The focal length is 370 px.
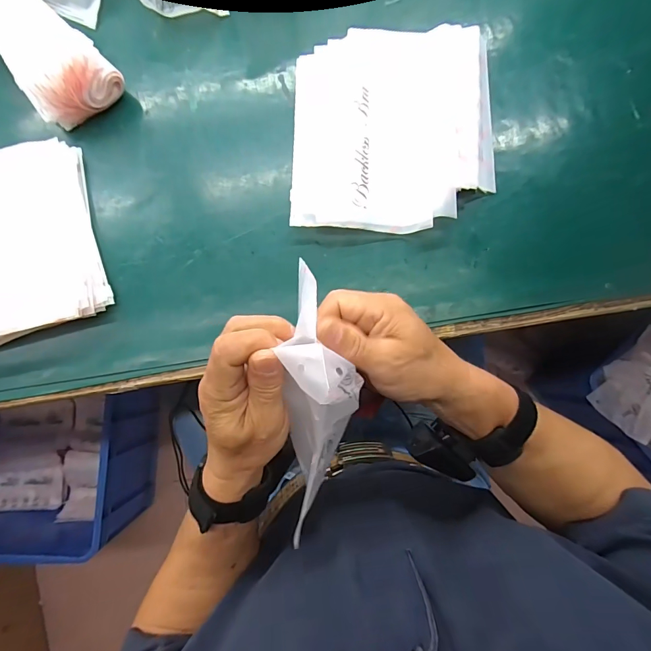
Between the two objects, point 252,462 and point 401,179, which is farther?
point 401,179

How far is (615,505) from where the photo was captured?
292 mm

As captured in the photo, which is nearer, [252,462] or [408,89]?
[252,462]

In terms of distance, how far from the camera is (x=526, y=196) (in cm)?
40.3

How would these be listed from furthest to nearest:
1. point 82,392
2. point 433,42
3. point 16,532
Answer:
1. point 16,532
2. point 433,42
3. point 82,392

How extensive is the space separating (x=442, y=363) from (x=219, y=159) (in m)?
0.323

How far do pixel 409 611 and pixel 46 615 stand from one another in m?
1.320

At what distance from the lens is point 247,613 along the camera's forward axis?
0.259 meters

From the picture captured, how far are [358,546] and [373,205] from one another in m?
0.310

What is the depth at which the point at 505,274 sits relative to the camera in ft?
1.273

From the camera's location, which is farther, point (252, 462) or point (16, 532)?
point (16, 532)

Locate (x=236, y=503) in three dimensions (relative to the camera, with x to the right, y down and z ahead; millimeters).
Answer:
(-71, 142, 293)

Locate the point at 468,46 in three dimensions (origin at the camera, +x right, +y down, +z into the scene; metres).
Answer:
(0.159, -0.310, 0.410)

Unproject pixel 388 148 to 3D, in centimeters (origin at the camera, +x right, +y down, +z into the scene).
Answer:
(6.7, -18.9, 39.4)

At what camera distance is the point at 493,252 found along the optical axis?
1.292 ft

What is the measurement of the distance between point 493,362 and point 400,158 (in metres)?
0.876

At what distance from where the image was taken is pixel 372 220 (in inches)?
15.11

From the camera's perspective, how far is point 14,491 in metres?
1.030

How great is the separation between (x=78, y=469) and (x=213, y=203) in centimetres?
100.1

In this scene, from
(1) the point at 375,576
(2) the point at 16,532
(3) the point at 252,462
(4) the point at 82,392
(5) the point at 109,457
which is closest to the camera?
(1) the point at 375,576

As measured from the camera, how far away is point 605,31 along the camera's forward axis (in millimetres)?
429

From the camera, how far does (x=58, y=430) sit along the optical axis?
1.038 metres

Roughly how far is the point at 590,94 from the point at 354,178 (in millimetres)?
293
